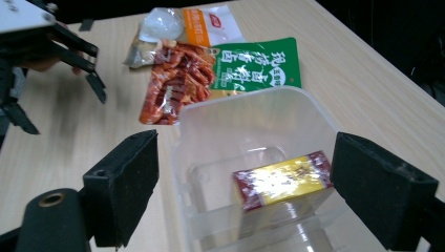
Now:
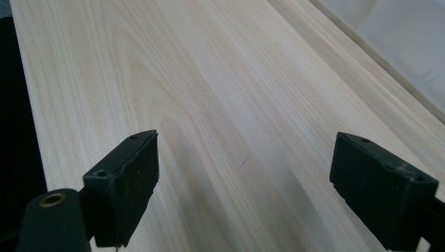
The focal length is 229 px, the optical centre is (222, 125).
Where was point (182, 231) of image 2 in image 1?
out of view
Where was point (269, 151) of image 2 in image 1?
out of view
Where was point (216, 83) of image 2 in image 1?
out of view
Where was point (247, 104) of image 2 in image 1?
out of view
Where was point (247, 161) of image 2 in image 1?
out of view
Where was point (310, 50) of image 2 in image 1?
out of view
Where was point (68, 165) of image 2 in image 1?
out of view
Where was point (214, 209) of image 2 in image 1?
out of view
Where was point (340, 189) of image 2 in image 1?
on the gripper
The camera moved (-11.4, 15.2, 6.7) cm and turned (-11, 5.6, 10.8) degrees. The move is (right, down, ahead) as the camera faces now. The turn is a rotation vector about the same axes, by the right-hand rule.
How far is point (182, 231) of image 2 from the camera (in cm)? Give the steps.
Match in image 1: out of view, so can't triangulate
Depth ≈ 11.2 cm
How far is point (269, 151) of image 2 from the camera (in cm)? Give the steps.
Match in image 1: out of view, so can't triangulate
Depth ≈ 13.0 cm
